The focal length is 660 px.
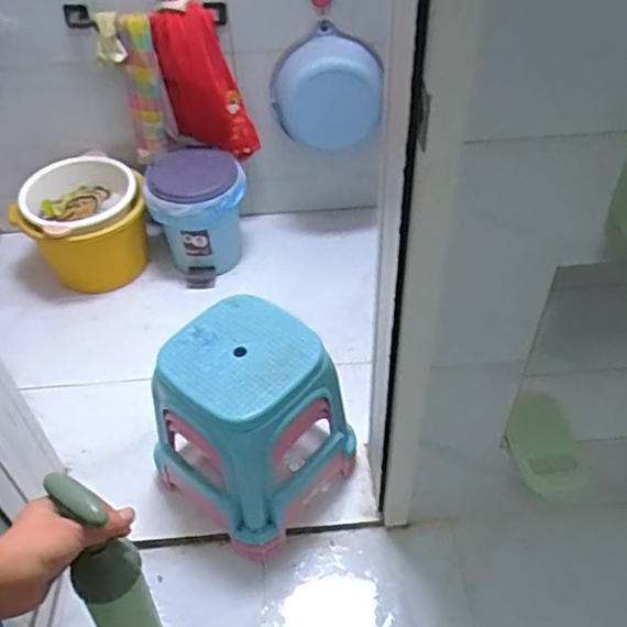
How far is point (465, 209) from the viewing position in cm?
82.0

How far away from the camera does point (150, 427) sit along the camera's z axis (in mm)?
1509

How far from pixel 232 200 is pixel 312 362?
666mm

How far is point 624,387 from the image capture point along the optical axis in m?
1.289

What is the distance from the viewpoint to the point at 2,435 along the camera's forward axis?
1.183m

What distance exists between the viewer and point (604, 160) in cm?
77.7

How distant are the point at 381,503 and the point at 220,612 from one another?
1.254 ft

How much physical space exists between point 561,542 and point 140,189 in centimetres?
125.8

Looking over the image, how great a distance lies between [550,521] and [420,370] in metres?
0.572

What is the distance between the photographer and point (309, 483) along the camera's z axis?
4.379ft

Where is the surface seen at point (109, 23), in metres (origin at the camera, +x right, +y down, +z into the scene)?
(-0.478, -0.679, 1.546)

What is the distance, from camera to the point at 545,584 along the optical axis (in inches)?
51.77

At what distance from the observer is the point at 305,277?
1.820m

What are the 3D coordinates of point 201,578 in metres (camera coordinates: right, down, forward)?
(-0.226, 0.535, 1.334)

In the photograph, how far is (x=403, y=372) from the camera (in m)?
1.060

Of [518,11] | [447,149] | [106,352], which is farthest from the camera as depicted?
[106,352]

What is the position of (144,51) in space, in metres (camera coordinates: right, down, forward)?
(-0.399, -0.620, 1.559)

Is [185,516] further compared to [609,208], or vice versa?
[185,516]

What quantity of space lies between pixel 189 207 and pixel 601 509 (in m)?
1.154

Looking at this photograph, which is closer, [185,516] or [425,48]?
[425,48]

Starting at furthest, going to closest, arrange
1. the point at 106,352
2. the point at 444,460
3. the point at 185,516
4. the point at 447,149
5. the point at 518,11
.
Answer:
the point at 106,352 → the point at 185,516 → the point at 444,460 → the point at 447,149 → the point at 518,11

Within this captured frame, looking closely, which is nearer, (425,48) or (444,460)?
(425,48)

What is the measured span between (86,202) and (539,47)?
55.00 inches
